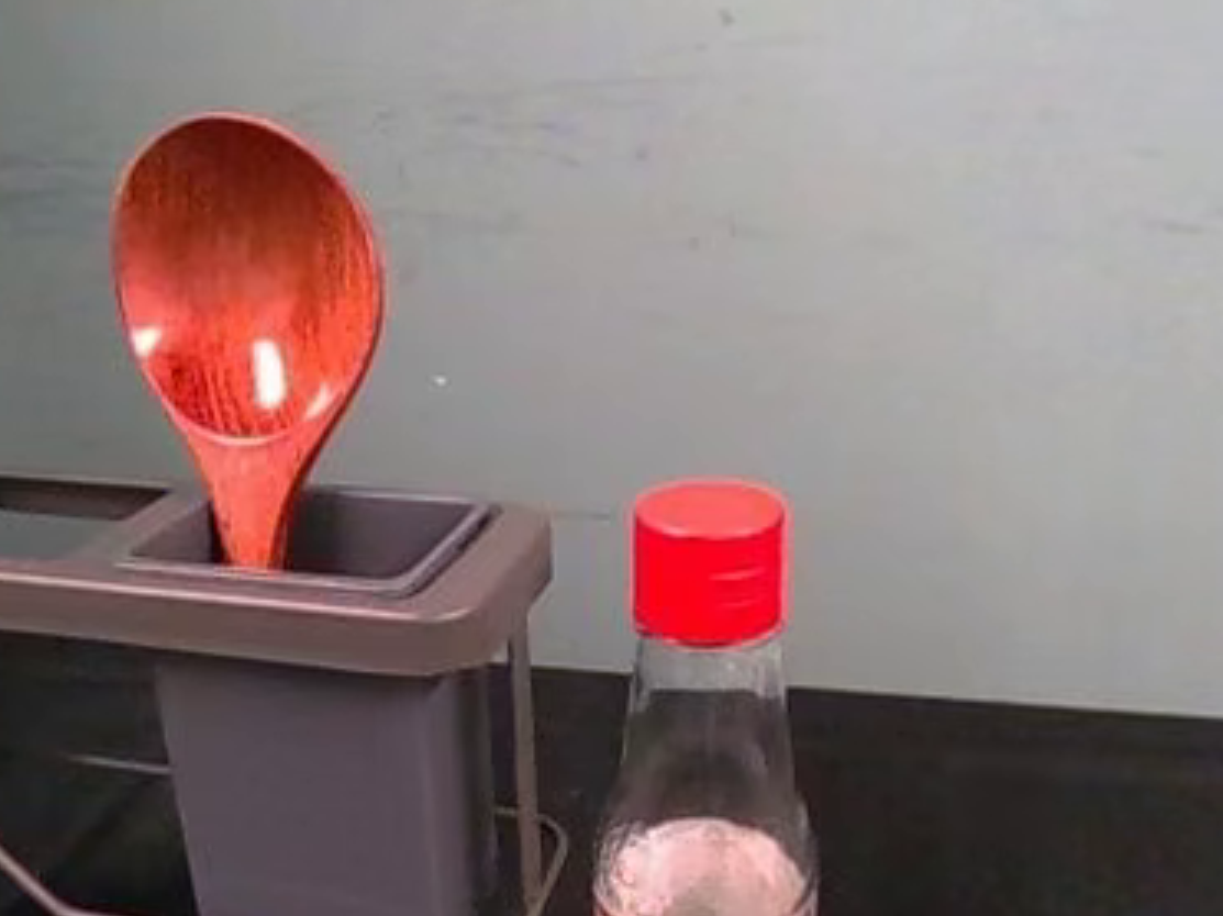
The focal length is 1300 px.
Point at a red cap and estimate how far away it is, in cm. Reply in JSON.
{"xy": [710, 538], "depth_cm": 22.8}
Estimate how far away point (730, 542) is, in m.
0.228
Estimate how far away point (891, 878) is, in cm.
41.3
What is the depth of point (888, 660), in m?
0.835
